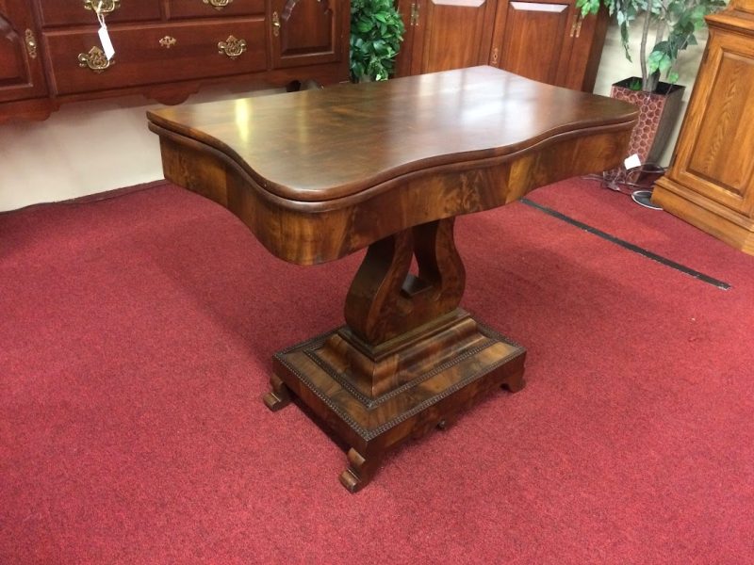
**Question:** What's the camera's distance to the surface at x=680, y=3?
**Answer:** ~10.1 ft

**Question:** Work out whether the plant pot near x=650, y=117 or the wooden table top near x=385, y=127 is the more distant one.
**Answer:** the plant pot

**Question:** Is it the wooden furniture leg near x=399, y=352 or the surface at x=224, y=189 that's farther from the camera?
**Answer:** the wooden furniture leg near x=399, y=352

**Question:** How do the surface at x=412, y=203 and the surface at x=333, y=12 compare, which is closer to the camera?
**Answer:** the surface at x=412, y=203

**Question:** I need the actual distance from the plant pot near x=650, y=117 to the wooden table top near x=385, y=127, not the on-screen one.
**Answer:** ~5.7 ft

